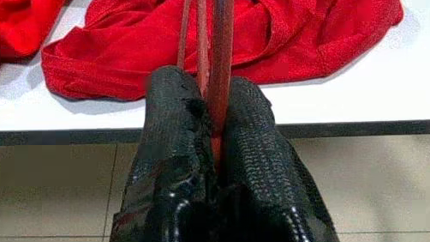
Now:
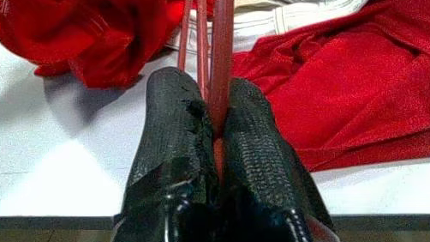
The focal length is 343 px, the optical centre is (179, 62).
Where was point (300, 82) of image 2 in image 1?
[156, 17]
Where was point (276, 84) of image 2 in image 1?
[138, 18]
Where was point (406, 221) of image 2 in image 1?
hidden
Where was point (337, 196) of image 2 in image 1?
hidden
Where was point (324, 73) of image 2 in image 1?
[179, 11]
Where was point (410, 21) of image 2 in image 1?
out of view
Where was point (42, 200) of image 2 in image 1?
out of view
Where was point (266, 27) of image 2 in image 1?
out of view
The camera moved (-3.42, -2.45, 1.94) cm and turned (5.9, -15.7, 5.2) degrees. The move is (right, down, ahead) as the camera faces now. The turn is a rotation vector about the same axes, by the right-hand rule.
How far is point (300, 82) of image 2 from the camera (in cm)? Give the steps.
In image 1: (156, 17)
Lens distortion: small
Without the rotation = (156, 17) rotated by (-5.9, 15.7, -5.2) degrees = (248, 50)
Parallax in x = 248 - 300 = -52 px
Pixels from centre = 248 - 179 = 69 px
Depth = (focal length * move right - pixels from centre * move ahead) / parallax = (343 * (-3.42) - 69 * 1.94) / (-52) = (-1173.06 - 133.86) / (-52) = -1306.92 / (-52) = 25.1 cm
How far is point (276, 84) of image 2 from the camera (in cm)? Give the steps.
In image 1: (138, 18)
Lens distortion: small
Without the rotation = (138, 18) rotated by (-5.9, 15.7, -5.2) degrees = (230, 53)
Parallax in x = 230 - 276 = -46 px
Pixels from centre = 230 - 179 = 51 px
Depth = (focal length * move right - pixels from centre * move ahead) / parallax = (343 * (-3.42) - 51 * 1.94) / (-46) = (-1173.06 - 98.94) / (-46) = -1272 / (-46) = 27.7 cm
